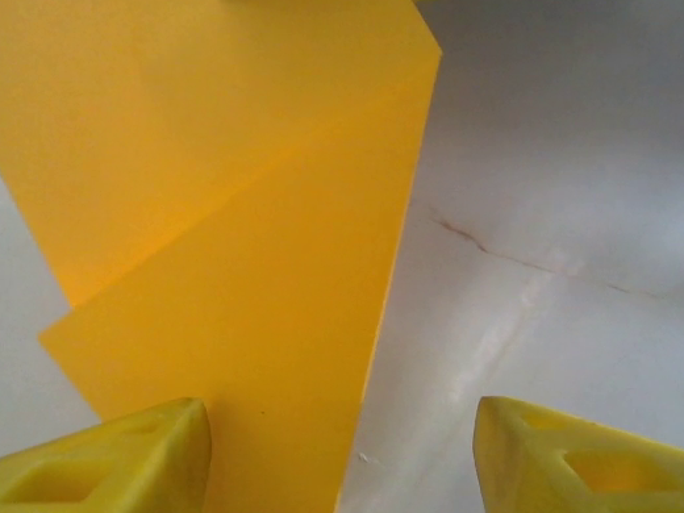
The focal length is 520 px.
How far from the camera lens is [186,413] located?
0.084 meters

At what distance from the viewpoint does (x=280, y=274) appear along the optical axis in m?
0.105

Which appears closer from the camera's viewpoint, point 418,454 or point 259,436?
point 259,436

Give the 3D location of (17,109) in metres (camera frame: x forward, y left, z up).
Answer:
(0.117, 0.076, 0.034)

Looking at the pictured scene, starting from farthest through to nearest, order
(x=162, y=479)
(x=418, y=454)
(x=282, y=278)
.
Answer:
(x=418, y=454) → (x=282, y=278) → (x=162, y=479)

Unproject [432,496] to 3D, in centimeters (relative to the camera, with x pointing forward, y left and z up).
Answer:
(13.0, -2.2, -5.9)

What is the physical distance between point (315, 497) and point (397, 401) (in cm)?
3.2

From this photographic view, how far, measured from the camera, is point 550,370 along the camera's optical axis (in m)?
0.133

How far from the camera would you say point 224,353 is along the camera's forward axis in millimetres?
107

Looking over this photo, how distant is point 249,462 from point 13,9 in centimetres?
11.4

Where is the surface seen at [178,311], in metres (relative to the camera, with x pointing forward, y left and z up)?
(0.110, 0.035, -0.012)

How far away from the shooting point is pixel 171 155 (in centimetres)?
11.1

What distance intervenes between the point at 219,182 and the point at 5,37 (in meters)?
0.063

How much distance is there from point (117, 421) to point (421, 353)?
0.239ft

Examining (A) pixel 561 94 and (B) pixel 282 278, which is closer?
(B) pixel 282 278

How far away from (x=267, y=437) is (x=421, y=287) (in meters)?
0.051

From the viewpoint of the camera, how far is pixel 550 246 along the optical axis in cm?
13.3

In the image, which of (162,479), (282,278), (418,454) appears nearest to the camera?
(162,479)

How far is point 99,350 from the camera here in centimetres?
11.6

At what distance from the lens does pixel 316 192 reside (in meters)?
0.102

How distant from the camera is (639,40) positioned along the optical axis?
136mm

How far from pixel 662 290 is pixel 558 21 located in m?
0.076

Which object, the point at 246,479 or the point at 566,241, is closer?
the point at 246,479
